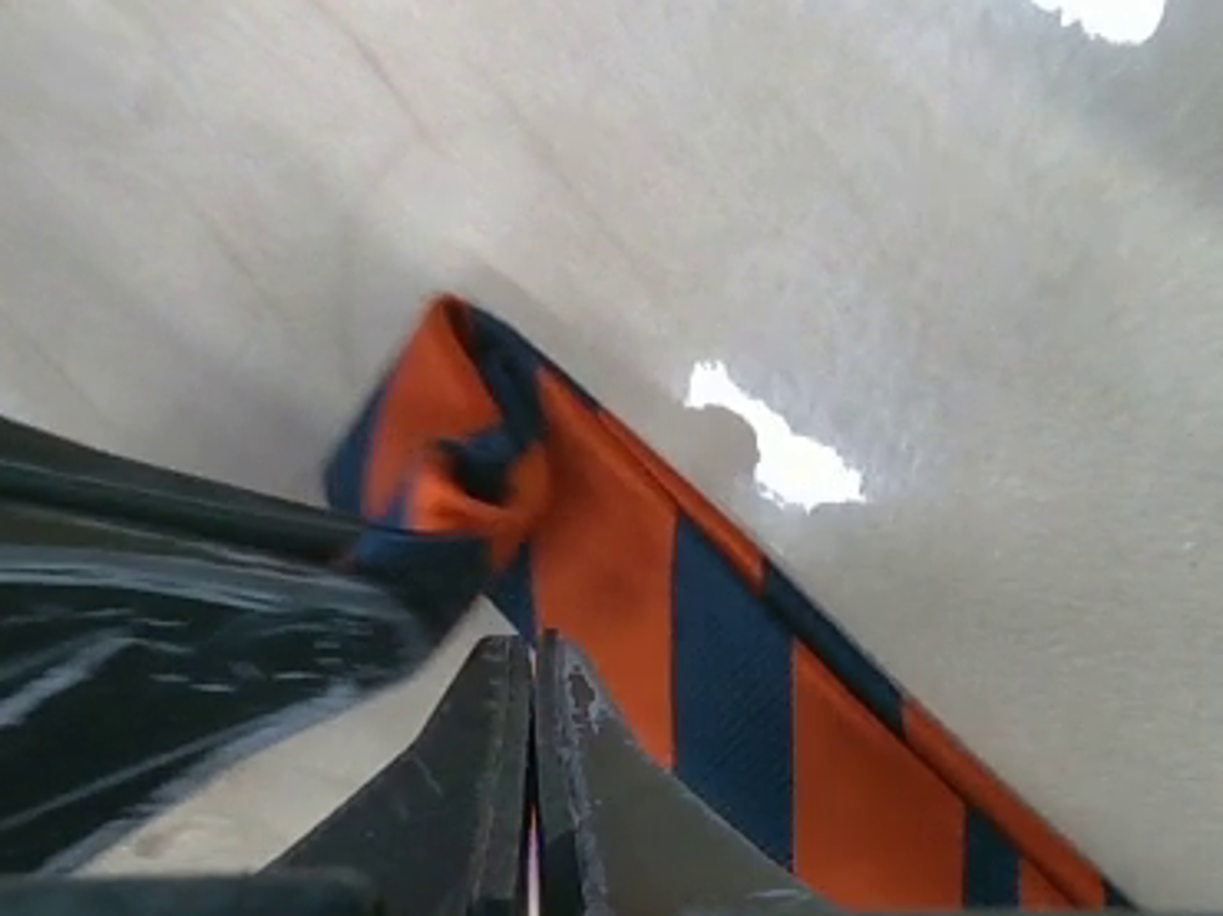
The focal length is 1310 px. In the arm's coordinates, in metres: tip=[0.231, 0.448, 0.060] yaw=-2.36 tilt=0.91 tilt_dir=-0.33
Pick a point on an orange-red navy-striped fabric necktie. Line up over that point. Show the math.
Orange-red navy-striped fabric necktie: pixel (500, 487)
Spot straight below the gripper: (699, 605)
Gap right in the picture ≈ -0.018 m
Gap up in the picture ≈ 0.018 m
Picture right, in the arm's axes = (cos(yaw), sin(yaw)) = (cos(-2.36), sin(-2.36)) = (-0.710, -0.704)
Picture up, in the arm's axes = (-sin(yaw), cos(yaw)) = (0.704, -0.710)
Move = gap right × picture right + gap up × picture up = -0.018 × (-0.710, -0.704) + 0.018 × (0.704, -0.710) = (0.025, 0.000) m
New position = tip + move = (0.231, 0.448) + (0.025, 0.000) = (0.256, 0.448) m
Length of the move = √(0.025² + 0.000²) = 0.025 m
Lined up before the move (within 0.02 m)? 0.025 ≥ 0.02, so no
